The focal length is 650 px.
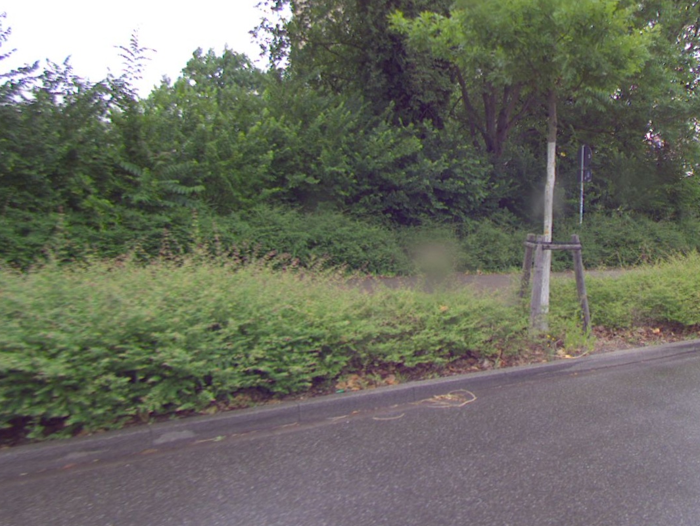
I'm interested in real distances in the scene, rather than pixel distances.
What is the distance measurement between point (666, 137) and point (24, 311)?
19.4m

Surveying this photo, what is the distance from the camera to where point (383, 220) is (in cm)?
1364

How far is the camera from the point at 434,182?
14.6 metres

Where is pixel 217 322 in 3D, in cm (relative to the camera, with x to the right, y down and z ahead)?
(-96, 42, 505)

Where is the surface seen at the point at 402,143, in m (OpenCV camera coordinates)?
(1.04, -2.25, 12.65)

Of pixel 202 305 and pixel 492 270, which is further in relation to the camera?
pixel 492 270

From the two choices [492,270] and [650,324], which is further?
[492,270]

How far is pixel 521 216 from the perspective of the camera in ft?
54.6

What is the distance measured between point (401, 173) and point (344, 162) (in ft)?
4.62

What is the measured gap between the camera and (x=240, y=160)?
1282 cm

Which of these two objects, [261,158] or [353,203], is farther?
[353,203]

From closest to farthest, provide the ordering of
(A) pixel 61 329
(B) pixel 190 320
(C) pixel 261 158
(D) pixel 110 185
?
(A) pixel 61 329
(B) pixel 190 320
(D) pixel 110 185
(C) pixel 261 158

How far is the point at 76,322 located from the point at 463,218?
11.2m

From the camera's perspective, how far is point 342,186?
1305 centimetres

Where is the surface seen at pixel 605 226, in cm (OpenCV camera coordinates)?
(658, -90, 1613)

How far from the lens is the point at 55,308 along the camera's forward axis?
15.8 feet

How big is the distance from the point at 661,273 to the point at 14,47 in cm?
1077

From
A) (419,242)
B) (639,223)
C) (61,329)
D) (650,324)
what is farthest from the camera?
(639,223)

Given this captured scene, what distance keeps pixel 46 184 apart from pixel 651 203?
15412 millimetres

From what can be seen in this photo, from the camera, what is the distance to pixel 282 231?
11875mm

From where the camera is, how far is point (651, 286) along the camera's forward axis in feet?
26.6

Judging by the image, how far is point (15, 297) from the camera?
4.46 meters

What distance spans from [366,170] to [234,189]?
8.58 feet
